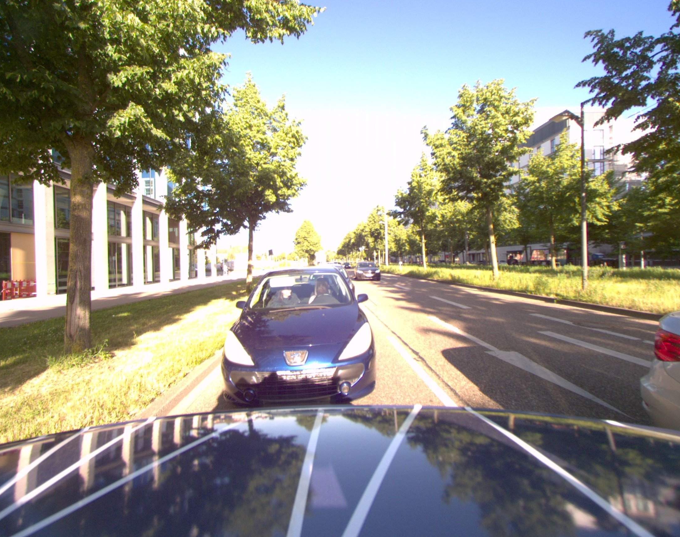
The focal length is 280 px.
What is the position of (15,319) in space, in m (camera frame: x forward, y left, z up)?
(8.67, 10.69, -1.67)

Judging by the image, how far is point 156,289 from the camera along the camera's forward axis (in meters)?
19.0

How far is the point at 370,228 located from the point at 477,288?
30054 mm

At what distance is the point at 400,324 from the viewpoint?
746 centimetres

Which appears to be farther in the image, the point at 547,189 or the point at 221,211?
the point at 547,189

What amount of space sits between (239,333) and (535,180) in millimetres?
29139

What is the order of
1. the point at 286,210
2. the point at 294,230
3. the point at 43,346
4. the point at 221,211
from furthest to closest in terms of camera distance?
1. the point at 294,230
2. the point at 286,210
3. the point at 221,211
4. the point at 43,346

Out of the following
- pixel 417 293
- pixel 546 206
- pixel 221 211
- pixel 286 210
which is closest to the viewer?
pixel 221 211

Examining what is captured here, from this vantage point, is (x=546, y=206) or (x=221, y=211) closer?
(x=221, y=211)

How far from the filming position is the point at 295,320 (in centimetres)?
364

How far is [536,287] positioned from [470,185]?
5822 millimetres

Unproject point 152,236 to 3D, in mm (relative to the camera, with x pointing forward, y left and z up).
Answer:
(28467, 19801, 3353)

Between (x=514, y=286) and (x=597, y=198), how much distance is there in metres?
17.9

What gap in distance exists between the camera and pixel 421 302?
36.3 ft

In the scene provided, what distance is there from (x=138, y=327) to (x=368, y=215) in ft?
129

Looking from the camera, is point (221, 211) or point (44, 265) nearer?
point (221, 211)

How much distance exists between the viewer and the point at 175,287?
20564 mm

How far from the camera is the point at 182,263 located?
28686 millimetres

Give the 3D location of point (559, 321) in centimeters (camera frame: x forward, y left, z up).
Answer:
(750, -547, -133)

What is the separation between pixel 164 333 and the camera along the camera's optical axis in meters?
6.58

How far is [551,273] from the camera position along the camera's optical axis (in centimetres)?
2292

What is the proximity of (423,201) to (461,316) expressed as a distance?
52.1 feet

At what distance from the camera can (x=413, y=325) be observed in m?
7.41
